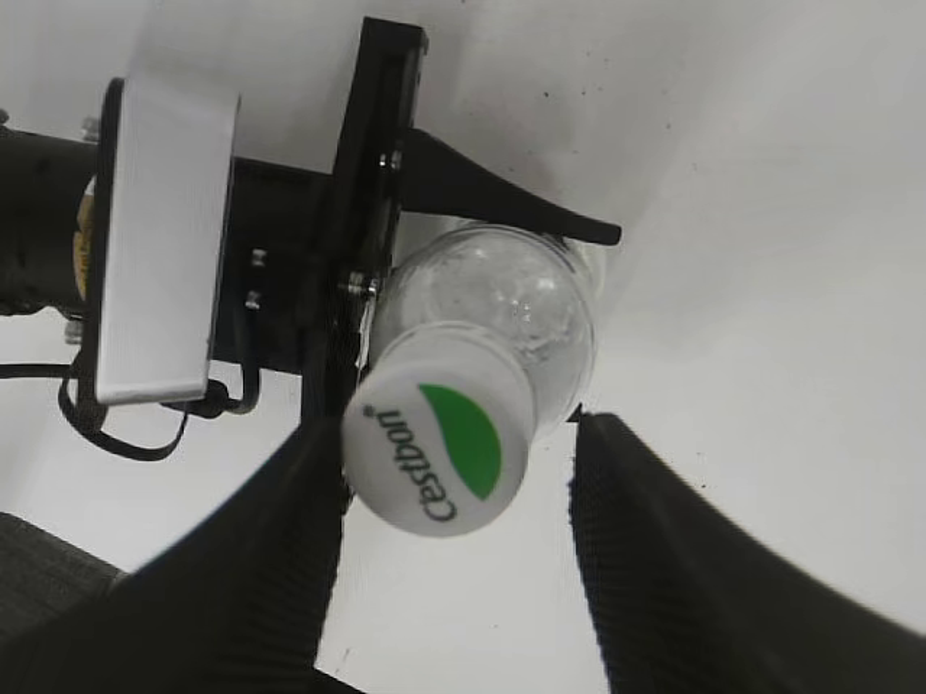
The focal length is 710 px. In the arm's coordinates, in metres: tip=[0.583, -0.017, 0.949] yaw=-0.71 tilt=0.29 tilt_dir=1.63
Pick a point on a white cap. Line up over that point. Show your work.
White cap: at (437, 450)
Where the gripper would land: (459, 469)
Gap right in the picture ≈ -0.002 m
Gap up in the picture ≈ 0.006 m
Picture right, in the arm's axes = (cos(yaw), sin(yaw)) = (cos(-0.71), sin(-0.71)) = (0.758, -0.652)
Picture up, in the arm's axes = (-sin(yaw), cos(yaw)) = (0.652, 0.758)
Move = gap right × picture right + gap up × picture up = -0.002 × (0.758, -0.652) + 0.006 × (0.652, 0.758) = (0.002, 0.006) m
Target = tip + move = (0.583, -0.017) + (0.002, 0.006) = (0.585, -0.011) m
Length of the move = √(0.002² + 0.006²) = 0.006 m
Already lined up (within 0.02 m)? 0.006 < 0.02, so yes
